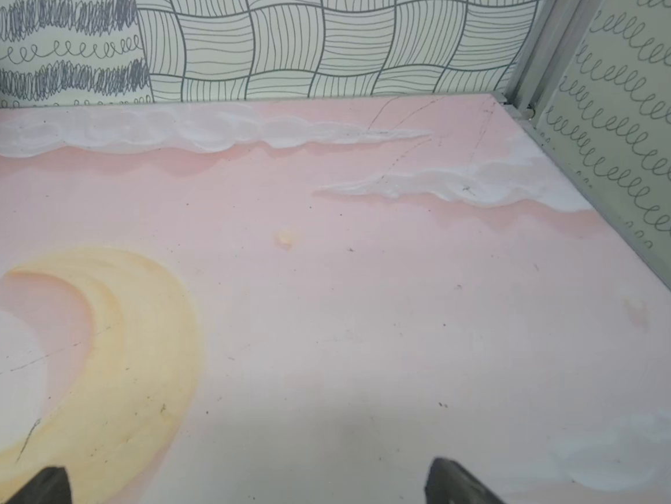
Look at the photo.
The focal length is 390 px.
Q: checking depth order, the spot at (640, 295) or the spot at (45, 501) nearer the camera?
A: The spot at (45, 501)
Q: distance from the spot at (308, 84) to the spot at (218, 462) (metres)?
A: Approx. 0.365 metres
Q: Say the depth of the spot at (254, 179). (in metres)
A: Approx. 0.298 metres
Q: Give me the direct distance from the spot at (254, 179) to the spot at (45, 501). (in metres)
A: Approx. 0.249 metres
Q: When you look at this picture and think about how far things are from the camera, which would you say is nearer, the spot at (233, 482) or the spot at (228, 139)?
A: The spot at (233, 482)
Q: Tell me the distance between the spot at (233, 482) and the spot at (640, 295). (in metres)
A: Approx. 0.252 metres
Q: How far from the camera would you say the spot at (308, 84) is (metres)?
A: Approx. 0.424 metres
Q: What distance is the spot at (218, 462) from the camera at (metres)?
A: Approx. 0.161 metres
